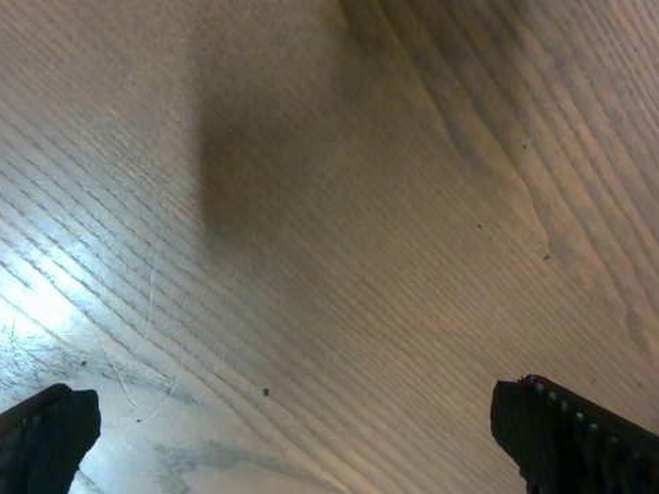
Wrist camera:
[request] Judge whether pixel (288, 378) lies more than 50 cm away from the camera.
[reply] No
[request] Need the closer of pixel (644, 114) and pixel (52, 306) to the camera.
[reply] Pixel (52, 306), by the look of it.
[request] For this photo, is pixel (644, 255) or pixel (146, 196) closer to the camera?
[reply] Pixel (146, 196), it seems.
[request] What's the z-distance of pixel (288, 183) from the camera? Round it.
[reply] I'd say 21 cm.
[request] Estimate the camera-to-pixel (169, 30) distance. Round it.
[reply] Roughly 18 cm from the viewpoint.
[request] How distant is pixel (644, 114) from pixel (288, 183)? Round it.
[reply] 21 cm
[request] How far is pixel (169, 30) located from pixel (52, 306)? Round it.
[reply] ~13 cm
